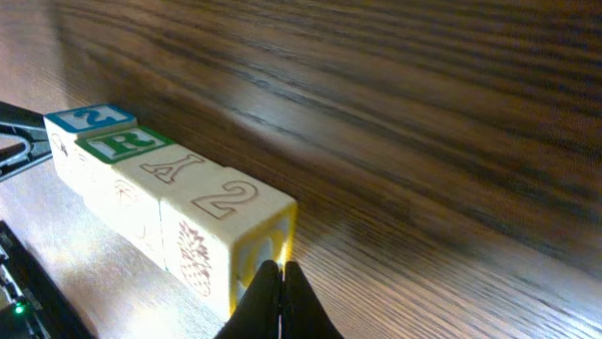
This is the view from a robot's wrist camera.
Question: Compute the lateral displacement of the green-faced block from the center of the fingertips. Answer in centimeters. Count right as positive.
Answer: -6.1

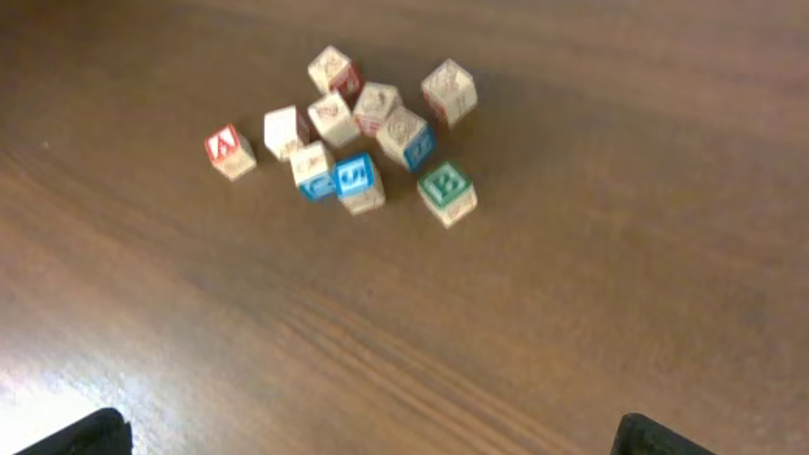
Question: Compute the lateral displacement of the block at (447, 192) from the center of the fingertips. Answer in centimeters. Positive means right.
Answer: +5.4

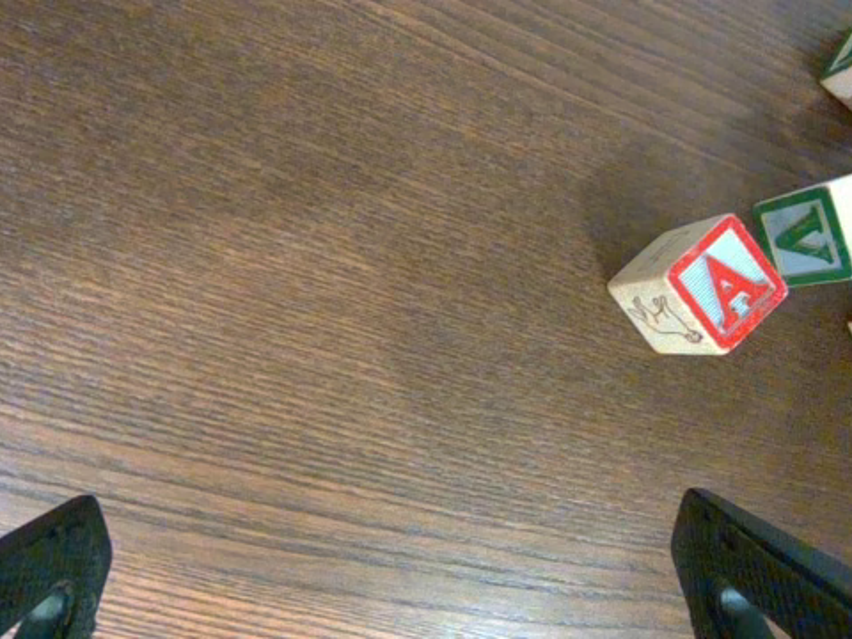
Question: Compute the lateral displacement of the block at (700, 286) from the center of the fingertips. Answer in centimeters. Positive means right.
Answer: +8.6

